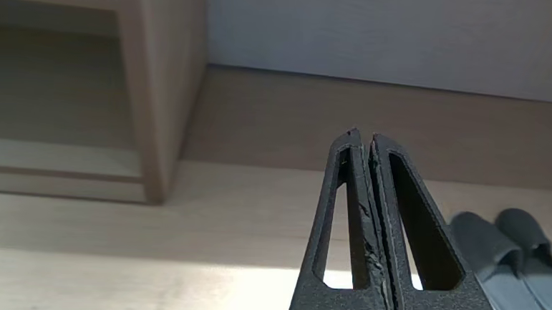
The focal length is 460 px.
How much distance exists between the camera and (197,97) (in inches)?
47.91

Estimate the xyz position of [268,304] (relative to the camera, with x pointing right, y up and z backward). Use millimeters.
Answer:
(-10, -262, -812)

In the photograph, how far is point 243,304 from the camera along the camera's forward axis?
810mm

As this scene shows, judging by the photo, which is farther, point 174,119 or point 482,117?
point 482,117

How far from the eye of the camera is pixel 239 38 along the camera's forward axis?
4.177 ft

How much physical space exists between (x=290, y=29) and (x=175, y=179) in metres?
0.515

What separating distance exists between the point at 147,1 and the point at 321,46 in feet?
2.149

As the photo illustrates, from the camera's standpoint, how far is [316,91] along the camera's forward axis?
1.282 metres

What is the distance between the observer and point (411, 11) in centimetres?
118.6

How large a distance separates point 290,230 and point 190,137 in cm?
34.6

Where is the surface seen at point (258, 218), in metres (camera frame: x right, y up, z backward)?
(-0.033, -0.128, -0.951)

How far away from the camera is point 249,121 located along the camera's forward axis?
3.835ft

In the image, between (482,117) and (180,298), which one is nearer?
(180,298)

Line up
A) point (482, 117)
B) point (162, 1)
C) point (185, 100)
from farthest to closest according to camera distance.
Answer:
point (482, 117)
point (185, 100)
point (162, 1)

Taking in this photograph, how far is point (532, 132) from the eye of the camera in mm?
1217

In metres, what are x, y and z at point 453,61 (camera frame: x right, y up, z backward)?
(0.507, 0.265, -1.271)

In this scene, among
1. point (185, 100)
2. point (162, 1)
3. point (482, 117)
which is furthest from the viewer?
point (482, 117)

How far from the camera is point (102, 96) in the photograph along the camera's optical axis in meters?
1.078

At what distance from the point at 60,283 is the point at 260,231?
0.355 meters

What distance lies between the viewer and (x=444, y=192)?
3.384ft

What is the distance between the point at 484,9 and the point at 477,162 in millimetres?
407

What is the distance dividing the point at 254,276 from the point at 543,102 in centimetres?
105.4

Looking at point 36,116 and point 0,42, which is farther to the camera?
point 0,42
